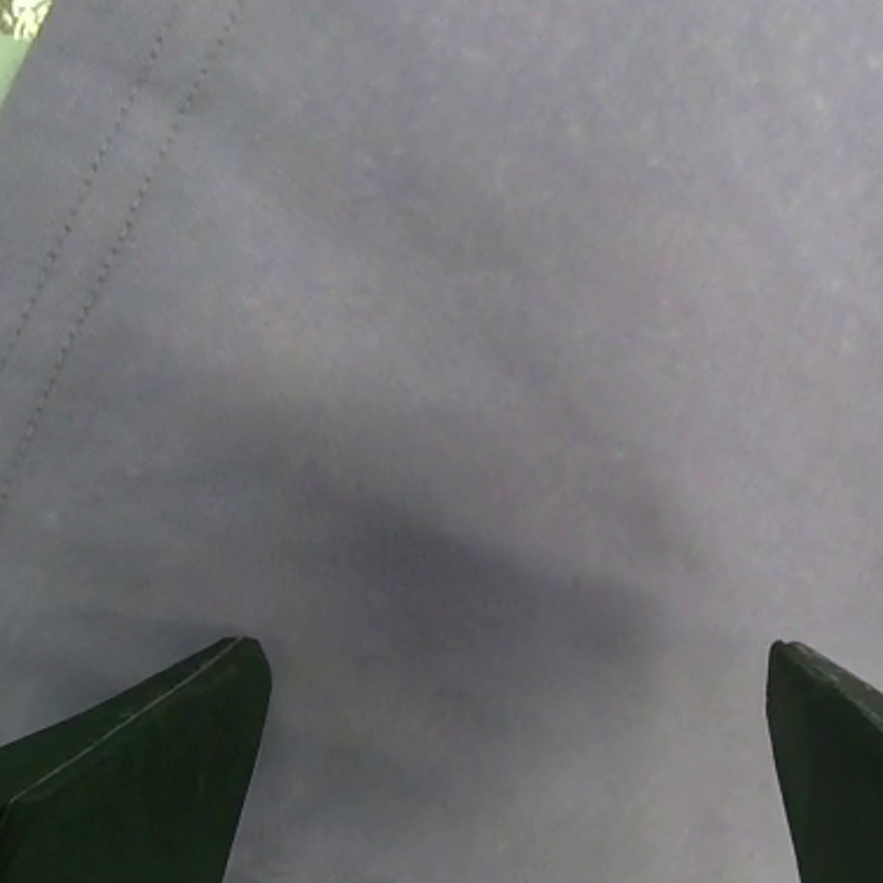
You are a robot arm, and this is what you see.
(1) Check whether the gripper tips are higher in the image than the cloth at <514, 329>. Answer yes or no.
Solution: no
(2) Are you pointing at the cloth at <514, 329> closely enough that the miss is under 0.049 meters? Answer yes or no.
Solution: yes
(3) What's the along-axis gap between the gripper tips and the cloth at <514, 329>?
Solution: 0.045 meters
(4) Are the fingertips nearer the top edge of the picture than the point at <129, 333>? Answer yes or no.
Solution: no
